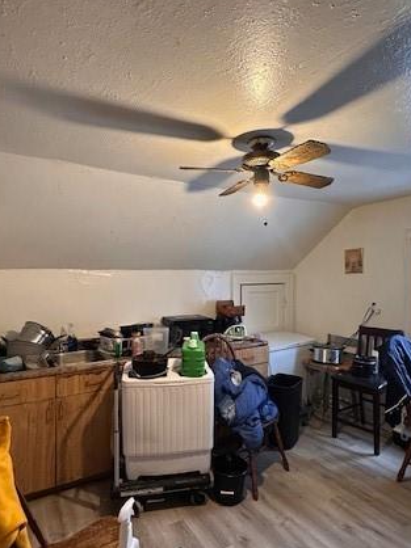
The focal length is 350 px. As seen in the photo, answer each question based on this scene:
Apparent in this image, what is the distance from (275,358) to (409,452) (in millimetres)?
1430

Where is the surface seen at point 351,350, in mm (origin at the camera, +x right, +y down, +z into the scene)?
(1643, 875, 3984)

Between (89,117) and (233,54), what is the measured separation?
80 centimetres

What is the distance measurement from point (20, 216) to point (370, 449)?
3539 mm

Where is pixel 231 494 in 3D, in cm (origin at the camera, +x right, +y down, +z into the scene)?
(17, 150, 233)

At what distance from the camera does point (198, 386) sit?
227cm

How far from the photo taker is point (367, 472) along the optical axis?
2.77m

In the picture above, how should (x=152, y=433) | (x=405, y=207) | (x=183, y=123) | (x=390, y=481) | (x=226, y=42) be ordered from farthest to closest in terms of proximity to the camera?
(x=405, y=207) → (x=390, y=481) → (x=152, y=433) → (x=183, y=123) → (x=226, y=42)

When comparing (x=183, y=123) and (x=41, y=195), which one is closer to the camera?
(x=183, y=123)

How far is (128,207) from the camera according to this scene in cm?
283

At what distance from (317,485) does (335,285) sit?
227 centimetres

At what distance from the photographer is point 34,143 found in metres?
2.00

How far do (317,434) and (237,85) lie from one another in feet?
10.6

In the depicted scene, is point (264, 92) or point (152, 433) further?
point (152, 433)

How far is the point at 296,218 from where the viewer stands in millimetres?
3736

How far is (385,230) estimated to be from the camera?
366 centimetres

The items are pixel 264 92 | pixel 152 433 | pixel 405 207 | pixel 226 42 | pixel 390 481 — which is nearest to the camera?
pixel 226 42

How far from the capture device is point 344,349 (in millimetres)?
3982

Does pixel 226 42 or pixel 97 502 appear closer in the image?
pixel 226 42

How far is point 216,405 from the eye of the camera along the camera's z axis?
2.48 meters

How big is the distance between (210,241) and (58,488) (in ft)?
8.07

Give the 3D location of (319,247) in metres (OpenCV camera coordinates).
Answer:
(1.40, -0.33, 4.36)

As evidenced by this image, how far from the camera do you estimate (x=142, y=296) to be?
3539mm
